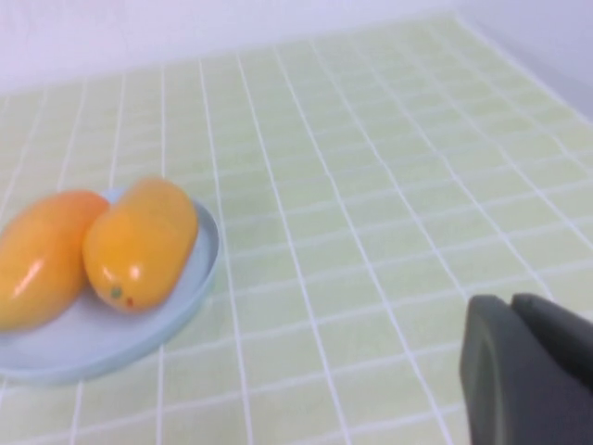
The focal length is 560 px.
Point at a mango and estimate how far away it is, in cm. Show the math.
Location: (142, 243)
Edges: (99, 217), (182, 269)
Size in pixels = √((182 − 99)² + (269 − 217)²) = 98 px
Actual size ≈ 6.3 cm
Depth = focal length × actual size / size in pixels = 560 × 6.3 / 98 = 36.0 cm
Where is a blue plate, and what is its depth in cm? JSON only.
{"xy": [190, 284], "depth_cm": 40.5}
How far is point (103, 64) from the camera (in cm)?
76.1
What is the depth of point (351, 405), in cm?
31.4
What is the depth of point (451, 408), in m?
0.30
